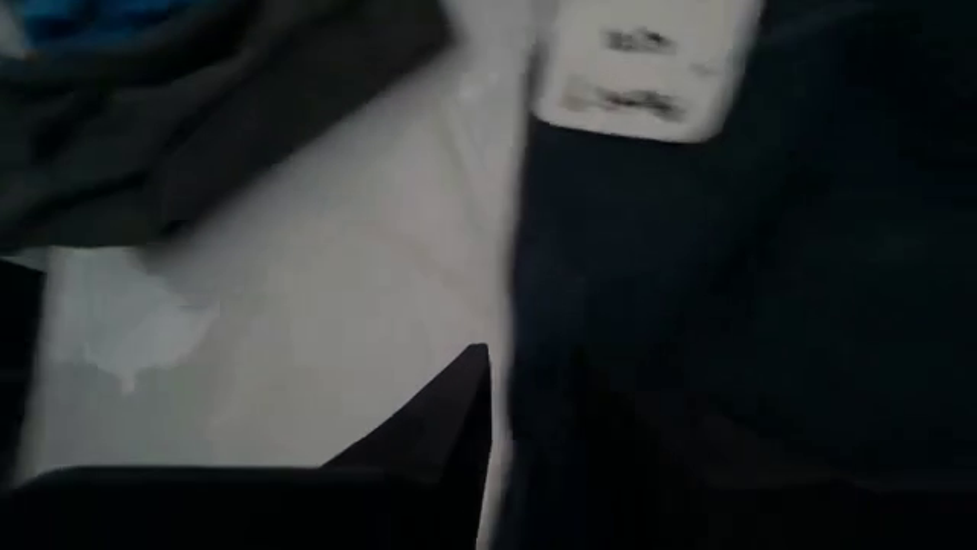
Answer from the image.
Q1. what move, relative to the hand itself, reaches the dark cloth near 147,122
In inches, please. Just the number. Use signs: + is right and down and forward.
A1. [-6.3, -1.7, +5.1]

